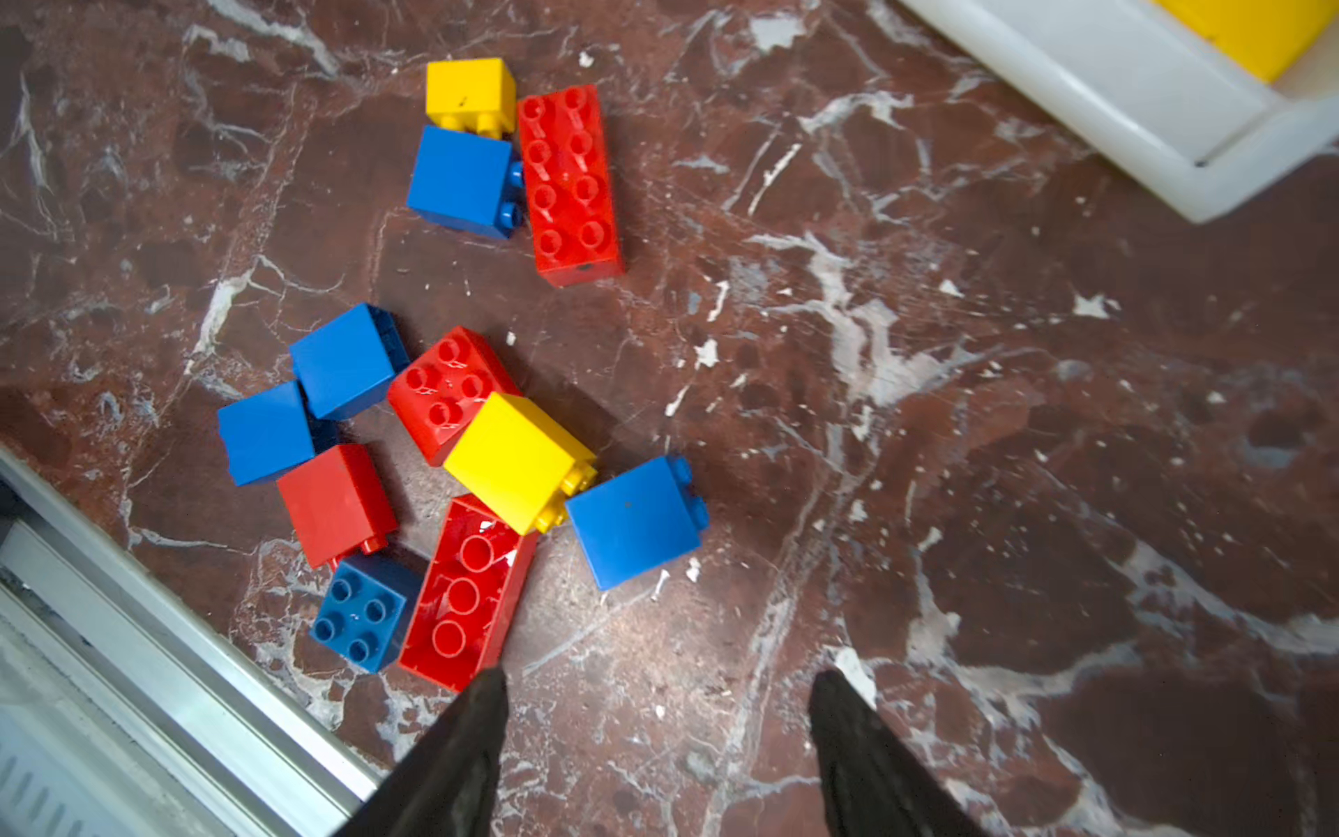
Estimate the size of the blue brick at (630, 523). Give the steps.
Physical size ≈ 4.2 cm
Opposite edges: (582, 546), (693, 495)
Size in the image = √((693 - 582)² + (546 - 495)²) = 122 px
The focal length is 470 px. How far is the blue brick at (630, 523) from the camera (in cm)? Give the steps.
Depth = focal length × physical size / size in the image = 470 × 4.2 / 122 = 16.2 cm
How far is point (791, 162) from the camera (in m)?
0.189
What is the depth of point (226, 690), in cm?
21.3
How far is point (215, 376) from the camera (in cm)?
21.7
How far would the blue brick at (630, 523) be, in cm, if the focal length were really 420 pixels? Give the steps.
Depth = focal length × physical size / size in the image = 420 × 4.2 / 122 = 14.5 cm
